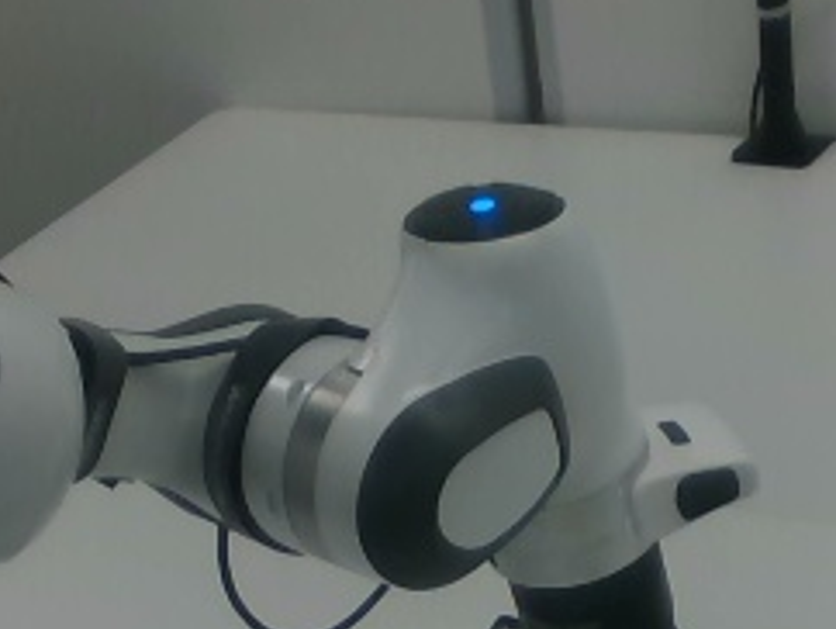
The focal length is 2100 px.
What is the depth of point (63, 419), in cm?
69.7
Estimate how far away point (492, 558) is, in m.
0.972
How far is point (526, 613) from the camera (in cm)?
99.2
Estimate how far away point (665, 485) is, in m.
0.949
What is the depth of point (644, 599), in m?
0.982
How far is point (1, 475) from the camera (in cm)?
67.9
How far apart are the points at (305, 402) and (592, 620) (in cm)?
19.2
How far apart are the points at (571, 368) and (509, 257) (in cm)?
6.0
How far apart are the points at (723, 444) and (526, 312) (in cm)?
14.3
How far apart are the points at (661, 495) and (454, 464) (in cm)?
14.5
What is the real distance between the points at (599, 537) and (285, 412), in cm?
16.3
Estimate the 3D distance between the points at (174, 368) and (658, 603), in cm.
25.8
